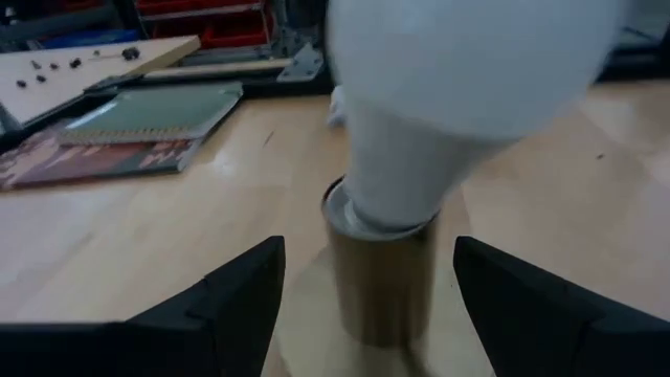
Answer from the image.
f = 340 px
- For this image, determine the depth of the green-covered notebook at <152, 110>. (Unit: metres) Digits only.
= 0.381
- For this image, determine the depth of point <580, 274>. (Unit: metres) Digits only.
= 0.171
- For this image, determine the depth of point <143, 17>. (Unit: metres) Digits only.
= 2.495
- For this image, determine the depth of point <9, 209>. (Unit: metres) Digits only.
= 0.276
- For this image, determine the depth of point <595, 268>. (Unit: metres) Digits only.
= 0.174
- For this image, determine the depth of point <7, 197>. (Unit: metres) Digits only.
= 0.294
